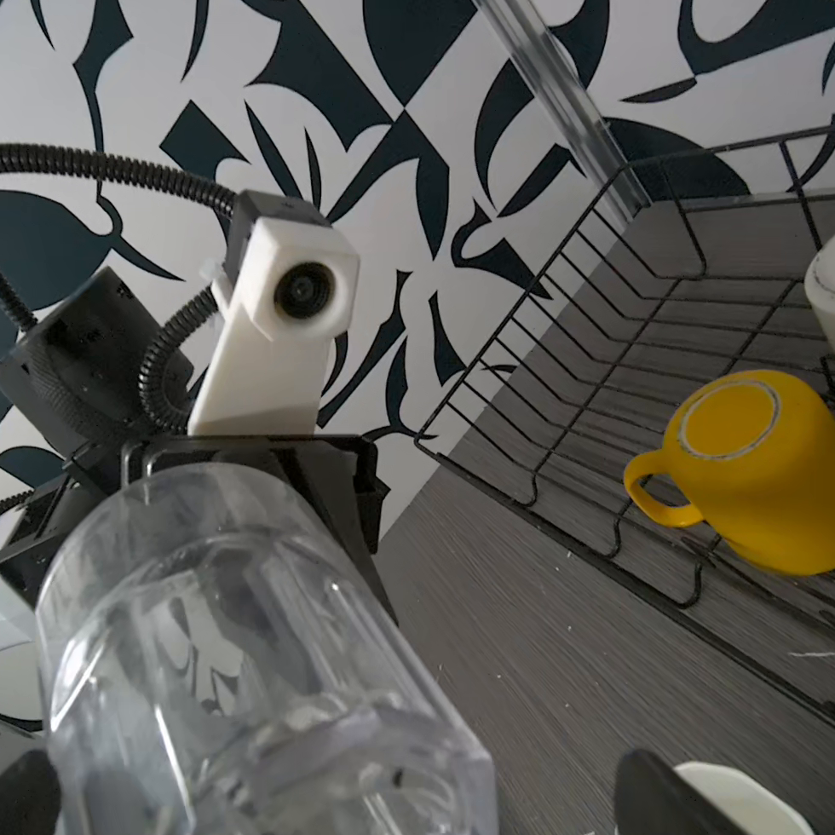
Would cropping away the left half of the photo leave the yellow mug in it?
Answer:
Yes
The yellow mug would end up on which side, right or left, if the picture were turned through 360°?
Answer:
Right
